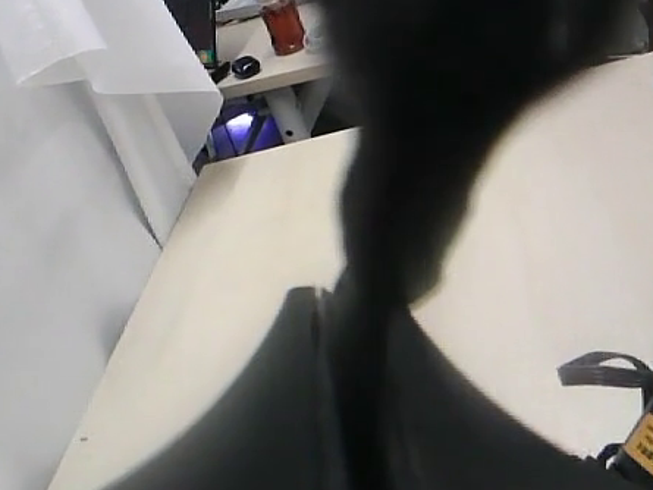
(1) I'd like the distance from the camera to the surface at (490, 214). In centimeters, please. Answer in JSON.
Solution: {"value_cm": 69.1}
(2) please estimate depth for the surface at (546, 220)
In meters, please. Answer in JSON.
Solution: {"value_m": 0.653}
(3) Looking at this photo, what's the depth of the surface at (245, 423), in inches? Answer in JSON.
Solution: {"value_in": 3.0}
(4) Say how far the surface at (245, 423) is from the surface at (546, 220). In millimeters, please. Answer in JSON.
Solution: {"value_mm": 613}
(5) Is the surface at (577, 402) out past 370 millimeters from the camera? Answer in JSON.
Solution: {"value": true}
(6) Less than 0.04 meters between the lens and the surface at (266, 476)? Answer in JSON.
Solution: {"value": false}
